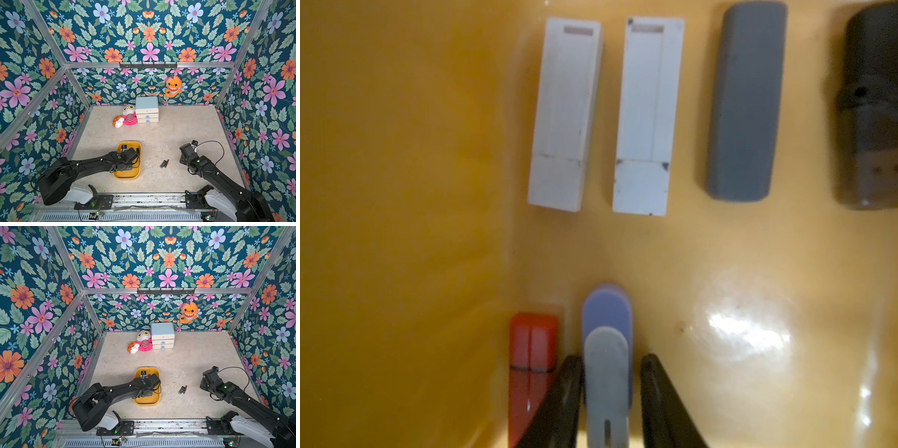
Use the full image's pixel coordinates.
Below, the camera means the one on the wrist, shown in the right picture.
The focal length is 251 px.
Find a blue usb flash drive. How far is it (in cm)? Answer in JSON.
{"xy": [607, 310], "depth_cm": 8.2}
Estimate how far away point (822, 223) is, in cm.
8.4
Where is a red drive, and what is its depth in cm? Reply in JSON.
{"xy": [533, 341], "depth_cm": 9.1}
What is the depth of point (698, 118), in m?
0.08
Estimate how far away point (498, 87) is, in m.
0.08
